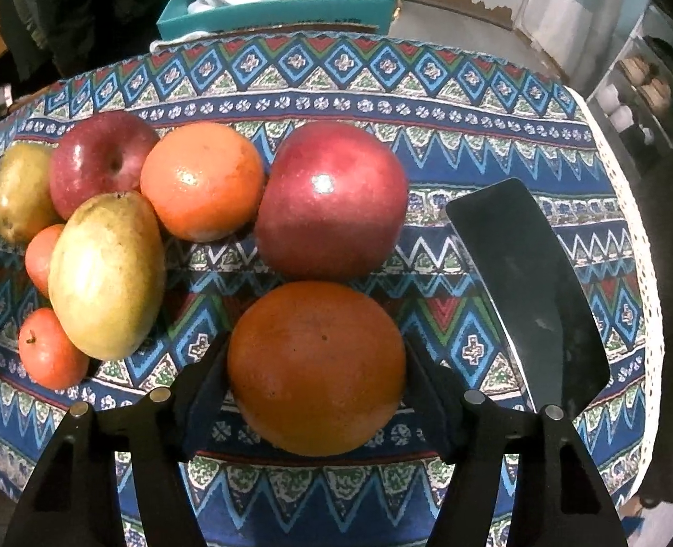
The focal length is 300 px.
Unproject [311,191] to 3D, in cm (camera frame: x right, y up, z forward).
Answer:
(-0.9, 2.8, 9.8)

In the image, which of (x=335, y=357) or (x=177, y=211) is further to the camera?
(x=177, y=211)

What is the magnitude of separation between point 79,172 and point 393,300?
0.17 m

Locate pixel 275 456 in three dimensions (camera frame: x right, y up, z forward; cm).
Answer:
(-2.7, -8.6, 11.7)

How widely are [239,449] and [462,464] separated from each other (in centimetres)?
10.5

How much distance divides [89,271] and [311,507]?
0.14m

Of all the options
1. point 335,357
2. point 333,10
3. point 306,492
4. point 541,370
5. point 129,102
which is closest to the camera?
point 335,357

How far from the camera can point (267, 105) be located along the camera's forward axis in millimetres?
180

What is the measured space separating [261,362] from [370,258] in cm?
5.4

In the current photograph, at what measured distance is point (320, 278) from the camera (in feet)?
0.37

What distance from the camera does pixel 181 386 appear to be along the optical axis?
7.5 cm

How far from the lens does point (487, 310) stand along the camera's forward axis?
0.501 feet

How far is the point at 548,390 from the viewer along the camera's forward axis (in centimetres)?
12.9

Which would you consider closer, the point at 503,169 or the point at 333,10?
the point at 503,169

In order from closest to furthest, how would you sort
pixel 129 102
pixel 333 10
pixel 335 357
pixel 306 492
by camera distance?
pixel 335 357 → pixel 306 492 → pixel 129 102 → pixel 333 10

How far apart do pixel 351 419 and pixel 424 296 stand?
0.09 meters

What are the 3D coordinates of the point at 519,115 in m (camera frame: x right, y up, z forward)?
(0.158, 0.131, 0.191)

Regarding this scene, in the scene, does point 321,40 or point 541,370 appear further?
point 321,40

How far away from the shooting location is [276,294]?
0.10 meters

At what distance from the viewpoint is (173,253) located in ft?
0.50

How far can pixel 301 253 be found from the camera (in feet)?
0.34

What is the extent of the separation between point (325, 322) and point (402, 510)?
111 millimetres

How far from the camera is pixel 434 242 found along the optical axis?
0.537 feet
